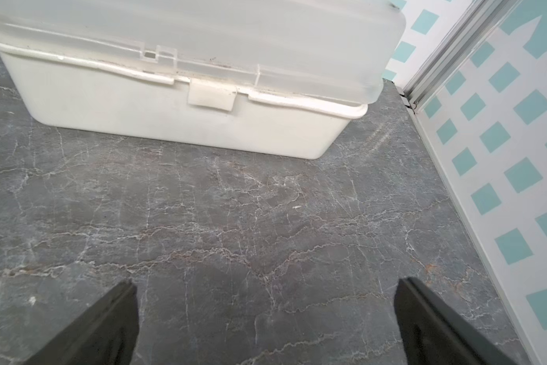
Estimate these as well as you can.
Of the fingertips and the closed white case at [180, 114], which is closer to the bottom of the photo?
the fingertips

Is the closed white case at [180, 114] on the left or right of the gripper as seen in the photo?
left

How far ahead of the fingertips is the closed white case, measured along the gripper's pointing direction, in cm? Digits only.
14

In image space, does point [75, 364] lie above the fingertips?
no

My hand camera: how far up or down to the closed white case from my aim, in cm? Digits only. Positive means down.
-2

